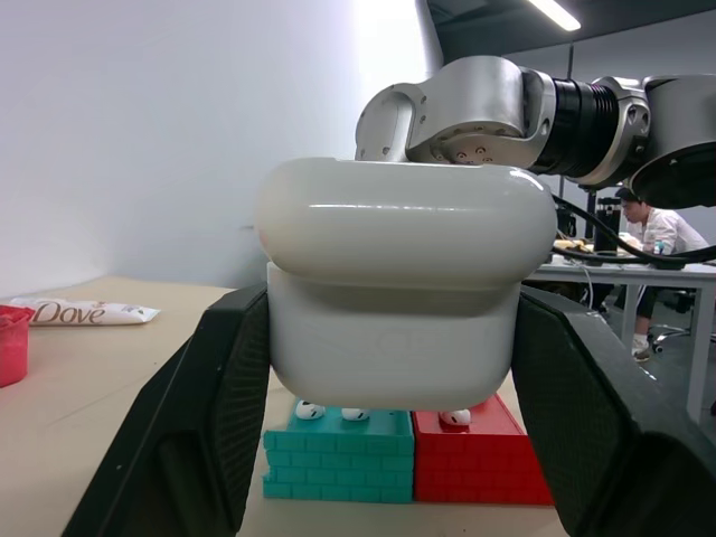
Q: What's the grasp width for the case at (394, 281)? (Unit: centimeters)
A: It measures about 5.0 cm.
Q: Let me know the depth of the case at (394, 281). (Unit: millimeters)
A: It's roughly 78 mm from the lens.
